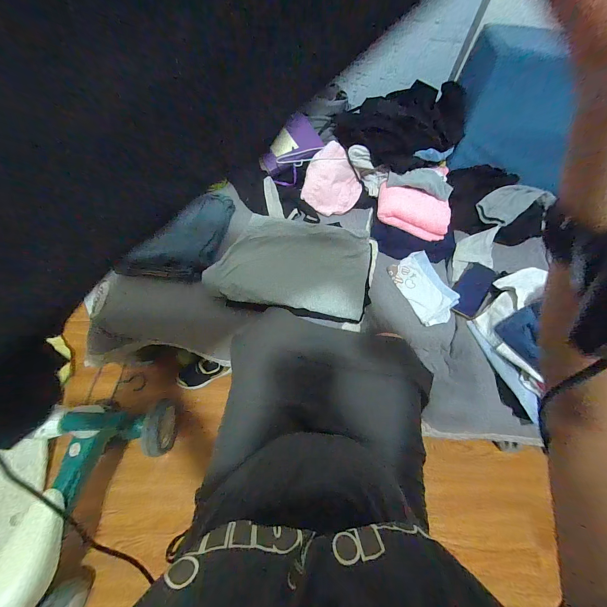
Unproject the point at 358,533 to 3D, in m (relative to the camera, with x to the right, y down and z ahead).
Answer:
(0.049, 0.208, 0.246)

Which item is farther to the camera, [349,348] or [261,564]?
[349,348]

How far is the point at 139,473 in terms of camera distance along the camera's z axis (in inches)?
32.64

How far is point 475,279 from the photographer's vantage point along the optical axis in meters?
0.672

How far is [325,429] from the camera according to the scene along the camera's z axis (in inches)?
19.46

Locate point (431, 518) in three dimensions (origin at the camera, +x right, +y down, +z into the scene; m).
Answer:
(0.406, 0.683, 0.866)

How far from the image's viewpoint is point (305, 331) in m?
0.595

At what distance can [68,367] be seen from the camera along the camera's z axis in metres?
0.924

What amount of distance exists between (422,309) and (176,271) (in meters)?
0.588

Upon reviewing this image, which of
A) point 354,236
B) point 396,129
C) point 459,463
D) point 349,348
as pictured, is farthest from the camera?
point 459,463

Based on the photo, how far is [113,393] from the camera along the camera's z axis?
914 millimetres

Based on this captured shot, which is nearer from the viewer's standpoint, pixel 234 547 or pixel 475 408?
pixel 234 547

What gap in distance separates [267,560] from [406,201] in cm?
70.4

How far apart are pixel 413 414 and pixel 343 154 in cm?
66.2

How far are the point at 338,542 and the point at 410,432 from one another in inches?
12.33

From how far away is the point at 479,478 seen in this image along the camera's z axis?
80.5 cm

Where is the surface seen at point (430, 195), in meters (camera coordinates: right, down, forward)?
(0.321, -0.273, 0.688)

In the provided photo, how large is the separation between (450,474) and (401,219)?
80.5 cm

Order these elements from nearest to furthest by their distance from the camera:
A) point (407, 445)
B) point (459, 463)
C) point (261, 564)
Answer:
point (261, 564)
point (407, 445)
point (459, 463)

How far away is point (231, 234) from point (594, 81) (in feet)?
2.268

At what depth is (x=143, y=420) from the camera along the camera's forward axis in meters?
0.738

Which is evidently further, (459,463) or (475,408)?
(459,463)

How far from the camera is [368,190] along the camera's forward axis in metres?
0.766
